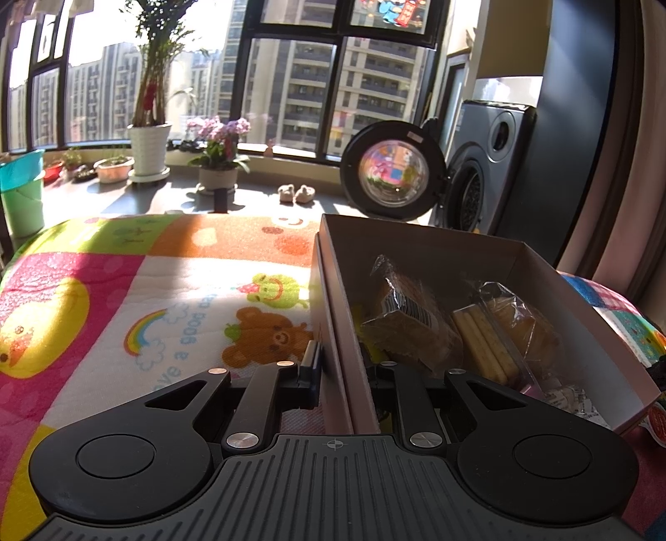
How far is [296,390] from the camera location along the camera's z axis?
0.305 feet

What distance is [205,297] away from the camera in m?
0.228

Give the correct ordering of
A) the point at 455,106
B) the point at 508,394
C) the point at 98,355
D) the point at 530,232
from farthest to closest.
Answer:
the point at 455,106 > the point at 530,232 > the point at 98,355 > the point at 508,394

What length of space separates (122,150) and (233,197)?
1.220 metres

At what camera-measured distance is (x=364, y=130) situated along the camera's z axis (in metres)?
1.313

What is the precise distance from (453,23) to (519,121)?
119.6 centimetres

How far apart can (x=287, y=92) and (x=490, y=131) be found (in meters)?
1.577

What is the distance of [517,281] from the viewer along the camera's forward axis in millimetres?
254

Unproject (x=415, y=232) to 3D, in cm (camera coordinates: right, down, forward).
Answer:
(6.1, -3.2, 22.9)

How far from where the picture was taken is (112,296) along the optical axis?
21.4cm

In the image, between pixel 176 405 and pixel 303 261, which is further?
pixel 303 261

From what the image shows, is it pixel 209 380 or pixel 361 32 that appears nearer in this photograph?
pixel 209 380

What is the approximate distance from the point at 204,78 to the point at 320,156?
1.098 metres

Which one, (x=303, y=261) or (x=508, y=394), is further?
(x=303, y=261)

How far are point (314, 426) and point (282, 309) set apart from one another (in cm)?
9.7

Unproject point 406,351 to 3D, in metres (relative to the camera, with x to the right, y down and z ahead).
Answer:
(0.039, 0.041, 0.162)

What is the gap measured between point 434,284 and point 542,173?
71.9cm

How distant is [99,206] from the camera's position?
149.1 cm

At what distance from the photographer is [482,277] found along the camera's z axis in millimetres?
254

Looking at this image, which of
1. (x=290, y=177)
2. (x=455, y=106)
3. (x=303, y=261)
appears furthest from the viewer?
(x=290, y=177)

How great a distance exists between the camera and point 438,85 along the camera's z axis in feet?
5.680

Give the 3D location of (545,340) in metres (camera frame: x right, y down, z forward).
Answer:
(0.149, 0.046, 0.179)

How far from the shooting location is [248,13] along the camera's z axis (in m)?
1.566
